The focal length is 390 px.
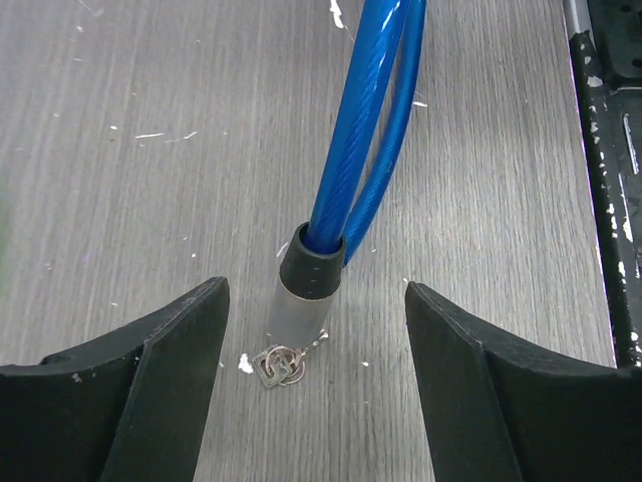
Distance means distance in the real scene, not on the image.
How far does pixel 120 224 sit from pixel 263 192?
0.09 metres

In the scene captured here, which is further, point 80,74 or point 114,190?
point 80,74

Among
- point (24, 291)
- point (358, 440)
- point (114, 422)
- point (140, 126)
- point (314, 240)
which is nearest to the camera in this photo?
point (114, 422)

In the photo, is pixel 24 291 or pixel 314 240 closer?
pixel 314 240

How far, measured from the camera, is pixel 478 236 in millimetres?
221

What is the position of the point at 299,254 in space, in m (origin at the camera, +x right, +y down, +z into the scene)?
(-0.008, 0.004, 0.139)

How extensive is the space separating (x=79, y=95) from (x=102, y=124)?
0.03m

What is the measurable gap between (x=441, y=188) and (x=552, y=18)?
0.15 m

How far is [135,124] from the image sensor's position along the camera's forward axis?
0.820 ft

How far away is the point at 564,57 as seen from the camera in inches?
9.80

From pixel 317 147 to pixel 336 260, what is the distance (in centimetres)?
11.9

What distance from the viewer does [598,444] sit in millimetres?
49

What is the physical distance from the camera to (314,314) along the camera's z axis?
0.16m

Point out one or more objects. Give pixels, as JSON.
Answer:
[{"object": "ring", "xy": [279, 365]}]

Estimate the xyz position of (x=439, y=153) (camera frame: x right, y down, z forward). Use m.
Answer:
(0.071, -0.054, 0.235)

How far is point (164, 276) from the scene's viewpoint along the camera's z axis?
223 millimetres

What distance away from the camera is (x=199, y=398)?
0.351 feet

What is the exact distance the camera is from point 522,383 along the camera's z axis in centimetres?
6.1
